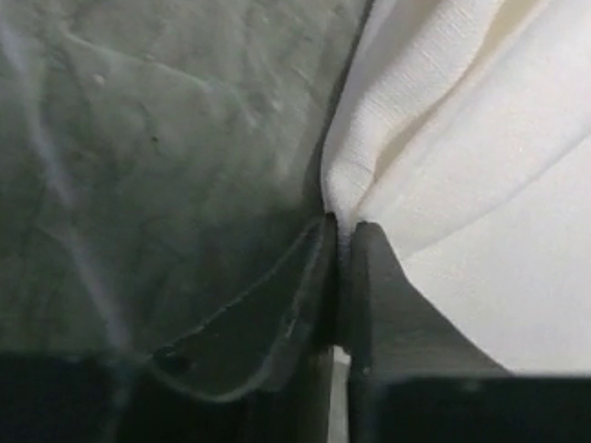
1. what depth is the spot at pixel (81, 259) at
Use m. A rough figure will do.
around 0.13 m
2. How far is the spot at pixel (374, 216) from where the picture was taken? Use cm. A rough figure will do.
around 15 cm
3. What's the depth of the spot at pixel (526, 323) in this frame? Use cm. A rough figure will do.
around 20 cm
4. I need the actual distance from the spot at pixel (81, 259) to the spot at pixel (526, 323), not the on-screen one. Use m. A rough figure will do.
around 0.13 m
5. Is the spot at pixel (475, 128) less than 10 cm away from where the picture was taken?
no
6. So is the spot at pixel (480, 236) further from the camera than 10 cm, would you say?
yes
